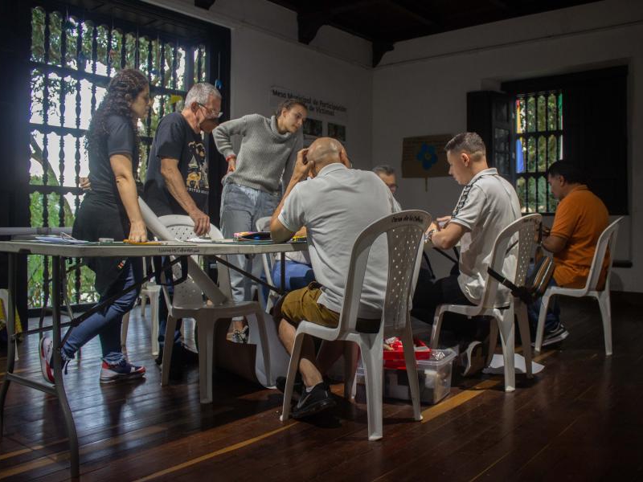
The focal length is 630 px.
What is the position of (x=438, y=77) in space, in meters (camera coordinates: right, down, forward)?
(1.53, -2.14, 8.22)

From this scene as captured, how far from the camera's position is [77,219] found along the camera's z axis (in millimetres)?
3125

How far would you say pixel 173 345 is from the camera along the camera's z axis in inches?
133

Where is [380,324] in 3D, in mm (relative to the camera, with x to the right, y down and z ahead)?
(233, 331, 2485)

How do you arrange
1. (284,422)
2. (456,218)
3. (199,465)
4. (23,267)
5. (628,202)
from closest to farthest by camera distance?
(199,465) → (284,422) → (456,218) → (23,267) → (628,202)

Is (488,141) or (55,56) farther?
(488,141)

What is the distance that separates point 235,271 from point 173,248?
5.63ft

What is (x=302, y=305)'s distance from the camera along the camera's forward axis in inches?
104

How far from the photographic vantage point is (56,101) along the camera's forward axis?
566cm

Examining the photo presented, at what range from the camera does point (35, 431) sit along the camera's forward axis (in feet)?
8.46

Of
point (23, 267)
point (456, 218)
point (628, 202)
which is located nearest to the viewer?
point (456, 218)

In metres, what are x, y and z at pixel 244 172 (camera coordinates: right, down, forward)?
(-0.53, -0.48, 4.38)

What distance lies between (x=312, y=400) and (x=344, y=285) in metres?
0.51

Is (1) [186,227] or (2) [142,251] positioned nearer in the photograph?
(2) [142,251]

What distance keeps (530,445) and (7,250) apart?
2066mm

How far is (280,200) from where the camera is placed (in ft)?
15.7

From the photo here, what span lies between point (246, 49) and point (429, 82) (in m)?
2.63

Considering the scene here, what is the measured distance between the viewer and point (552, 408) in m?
2.87

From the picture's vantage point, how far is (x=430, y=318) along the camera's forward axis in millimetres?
3891

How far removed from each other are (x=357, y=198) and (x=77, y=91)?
4.20 meters

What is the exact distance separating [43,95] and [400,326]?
4357 millimetres

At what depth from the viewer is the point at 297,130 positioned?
4440mm

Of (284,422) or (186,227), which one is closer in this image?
(284,422)
